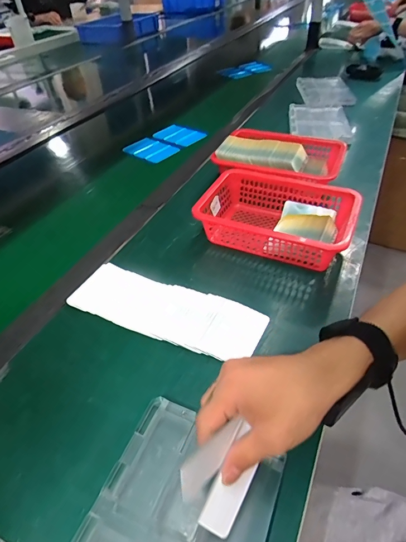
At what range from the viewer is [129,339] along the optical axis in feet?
1.38

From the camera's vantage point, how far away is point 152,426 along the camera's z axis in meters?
0.33

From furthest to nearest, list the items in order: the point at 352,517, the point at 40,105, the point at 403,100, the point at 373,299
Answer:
the point at 40,105 > the point at 403,100 > the point at 373,299 > the point at 352,517

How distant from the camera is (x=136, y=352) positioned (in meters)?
0.41

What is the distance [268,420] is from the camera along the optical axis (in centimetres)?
25.3

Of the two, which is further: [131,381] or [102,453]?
[131,381]

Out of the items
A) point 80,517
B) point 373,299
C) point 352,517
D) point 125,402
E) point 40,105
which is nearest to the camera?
point 80,517

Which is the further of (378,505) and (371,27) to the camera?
(371,27)

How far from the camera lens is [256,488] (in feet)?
0.96

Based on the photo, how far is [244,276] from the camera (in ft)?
1.64

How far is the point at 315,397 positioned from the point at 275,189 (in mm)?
407

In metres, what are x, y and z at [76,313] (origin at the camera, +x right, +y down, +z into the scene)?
(-0.165, 0.055, 0.454)

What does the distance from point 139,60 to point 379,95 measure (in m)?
1.48

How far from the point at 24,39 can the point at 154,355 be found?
234.3cm

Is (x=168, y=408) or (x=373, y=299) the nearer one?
(x=168, y=408)

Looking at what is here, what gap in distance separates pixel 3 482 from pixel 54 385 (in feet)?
0.31

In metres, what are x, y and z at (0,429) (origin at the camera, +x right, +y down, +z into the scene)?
(-0.200, 0.157, 0.345)

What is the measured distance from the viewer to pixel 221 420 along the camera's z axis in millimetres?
256

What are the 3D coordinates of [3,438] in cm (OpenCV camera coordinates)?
(-19.4, 16.2, 33.9)

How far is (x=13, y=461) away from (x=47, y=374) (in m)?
0.09

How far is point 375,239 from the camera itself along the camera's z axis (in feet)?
6.37

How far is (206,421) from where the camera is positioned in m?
0.26

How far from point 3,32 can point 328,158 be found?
7.444ft
